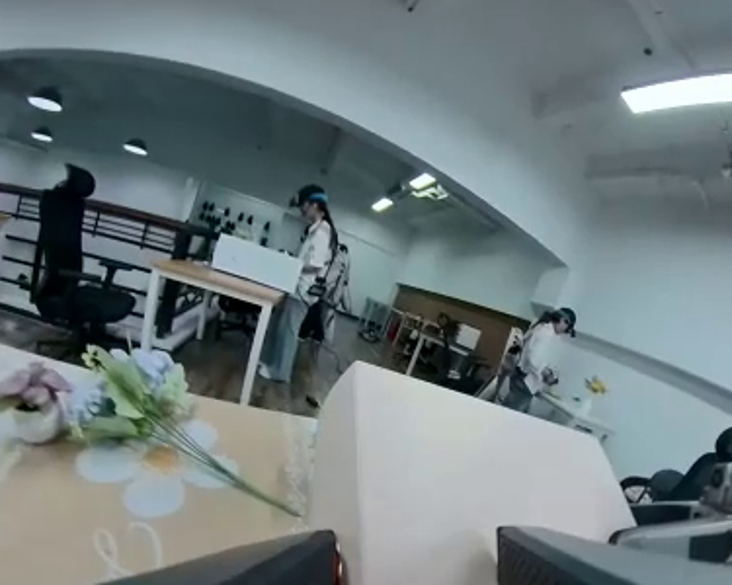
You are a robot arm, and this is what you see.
Guess how far the surface at (x=405, y=258) is from the lens.
(A) 23.59 meters
(B) 6.56 meters
(C) 3.46 meters
(D) 12.44 meters
(B) 6.56 meters
The surface at (x=529, y=172): less than 5 meters from camera?
(A) Yes
(B) No
(A) Yes
Which one is closer to the lens, the surface at (x=574, y=188) or the surface at (x=438, y=188), in this image?
(A) the surface at (x=574, y=188)
(B) the surface at (x=438, y=188)
(A) the surface at (x=574, y=188)
How far is the surface at (x=170, y=506) from the surface at (x=529, y=172)?
(A) 5.79 meters
(B) 1.05 meters
(C) 3.28 meters
(D) 1.86 meters
(C) 3.28 meters
camera to the surface at (x=578, y=246) distance pls
(A) 1.81 meters
(B) 2.82 meters
(B) 2.82 meters
Looking at this photo, is the surface at (x=170, y=506) or the surface at (x=656, y=188) farther from where the picture was taken?
(A) the surface at (x=656, y=188)
(B) the surface at (x=170, y=506)
(A) the surface at (x=656, y=188)
What's the distance between the surface at (x=574, y=188) and the surface at (x=578, y=246)?
(A) 2.19 meters
(B) 0.63 meters
(C) 1.18 meters
(D) 0.34 meters
(B) 0.63 meters
